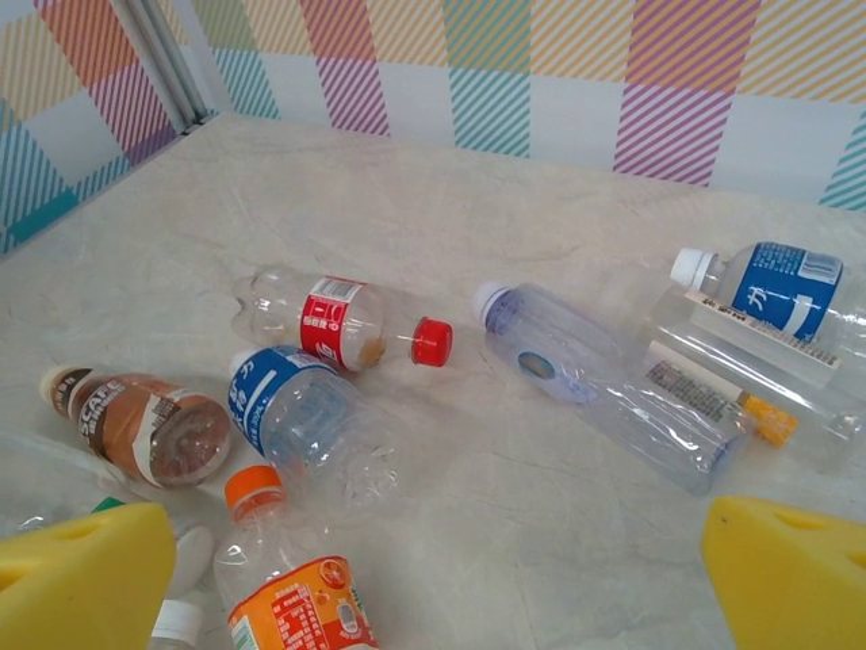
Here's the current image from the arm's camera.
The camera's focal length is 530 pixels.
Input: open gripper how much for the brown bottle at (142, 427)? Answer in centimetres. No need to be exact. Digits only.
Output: 6
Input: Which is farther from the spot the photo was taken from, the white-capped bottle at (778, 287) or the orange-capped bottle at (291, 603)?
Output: white-capped bottle
